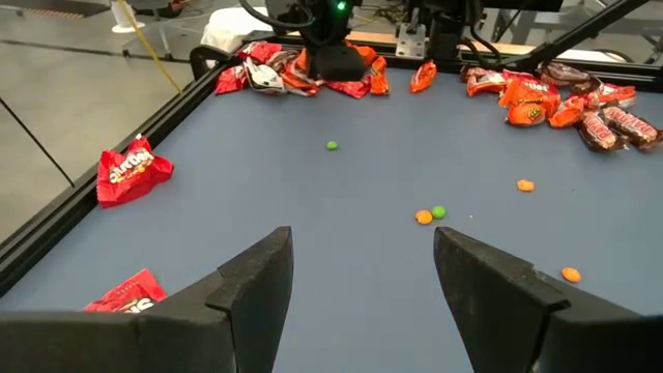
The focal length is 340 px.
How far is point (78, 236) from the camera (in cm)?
32.1
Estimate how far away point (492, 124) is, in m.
0.470
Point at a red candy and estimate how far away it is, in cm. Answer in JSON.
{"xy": [132, 171], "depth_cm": 35.3}
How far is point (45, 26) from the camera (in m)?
3.355
